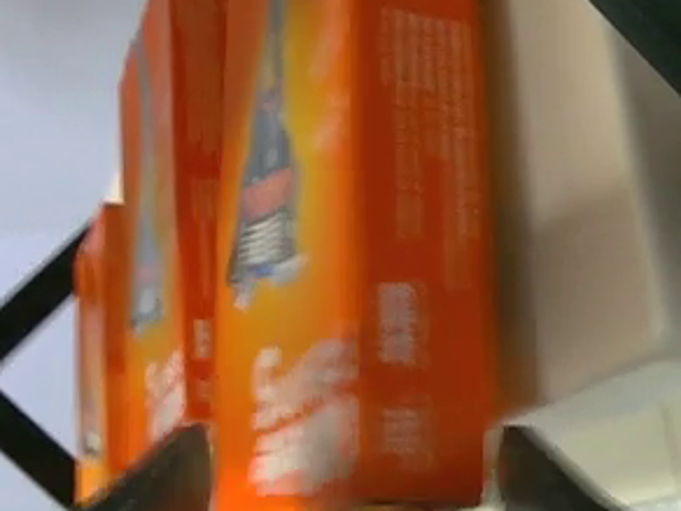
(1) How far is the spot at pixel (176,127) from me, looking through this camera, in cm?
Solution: 32.0 cm.
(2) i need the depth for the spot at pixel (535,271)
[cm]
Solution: 15.4 cm.
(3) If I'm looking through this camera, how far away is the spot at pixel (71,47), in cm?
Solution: 62.0 cm.
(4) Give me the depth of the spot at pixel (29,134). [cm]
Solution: 76.1 cm.
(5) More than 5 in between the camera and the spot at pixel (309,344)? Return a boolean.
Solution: True
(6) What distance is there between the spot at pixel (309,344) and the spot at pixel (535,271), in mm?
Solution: 42 mm.
